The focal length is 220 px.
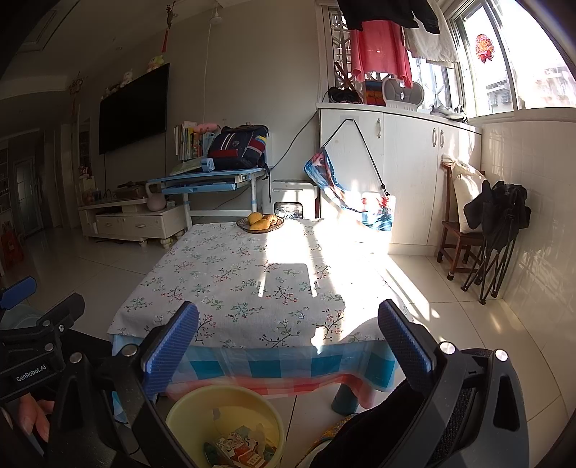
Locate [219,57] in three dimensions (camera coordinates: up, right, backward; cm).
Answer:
(152.6, -56.9, -129.0)

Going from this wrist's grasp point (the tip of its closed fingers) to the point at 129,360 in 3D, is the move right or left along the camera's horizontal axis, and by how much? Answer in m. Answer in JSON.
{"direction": "left", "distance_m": 0.058}

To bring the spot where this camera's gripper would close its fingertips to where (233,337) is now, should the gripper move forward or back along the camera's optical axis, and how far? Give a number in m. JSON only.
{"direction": "forward", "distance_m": 0.169}

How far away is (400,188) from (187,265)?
1.304m

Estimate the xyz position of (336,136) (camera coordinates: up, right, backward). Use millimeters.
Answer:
(643, 294, -1232)

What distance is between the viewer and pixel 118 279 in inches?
45.89

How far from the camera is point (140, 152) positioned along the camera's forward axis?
1.749 metres

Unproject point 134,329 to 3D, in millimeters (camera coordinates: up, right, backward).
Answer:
(-149, -261, -286)

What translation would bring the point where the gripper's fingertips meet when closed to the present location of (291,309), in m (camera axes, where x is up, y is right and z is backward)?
(-0.066, 0.004, -0.194)

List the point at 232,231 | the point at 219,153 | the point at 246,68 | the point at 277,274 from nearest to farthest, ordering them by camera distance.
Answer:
the point at 277,274
the point at 232,231
the point at 219,153
the point at 246,68

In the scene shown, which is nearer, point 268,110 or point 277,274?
point 277,274

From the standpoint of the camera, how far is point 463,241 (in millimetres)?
989

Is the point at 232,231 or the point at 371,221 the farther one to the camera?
the point at 371,221

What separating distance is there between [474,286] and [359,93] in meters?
1.618

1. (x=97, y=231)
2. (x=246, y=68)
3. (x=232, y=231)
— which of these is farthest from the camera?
(x=97, y=231)

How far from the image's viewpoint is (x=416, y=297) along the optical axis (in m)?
0.985

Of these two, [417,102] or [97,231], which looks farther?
[97,231]

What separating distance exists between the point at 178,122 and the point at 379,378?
213.3 centimetres

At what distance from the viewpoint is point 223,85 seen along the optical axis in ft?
4.588

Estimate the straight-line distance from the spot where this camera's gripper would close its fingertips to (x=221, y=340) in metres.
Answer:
0.226

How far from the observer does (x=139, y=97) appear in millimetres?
1468

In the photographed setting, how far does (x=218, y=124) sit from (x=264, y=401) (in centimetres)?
180.9

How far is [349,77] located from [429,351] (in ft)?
6.567

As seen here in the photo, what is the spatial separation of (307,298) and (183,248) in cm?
38.1

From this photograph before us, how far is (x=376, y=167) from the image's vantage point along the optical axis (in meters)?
1.249

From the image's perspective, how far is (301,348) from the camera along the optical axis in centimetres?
31.5

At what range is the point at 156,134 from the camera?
5.280 ft
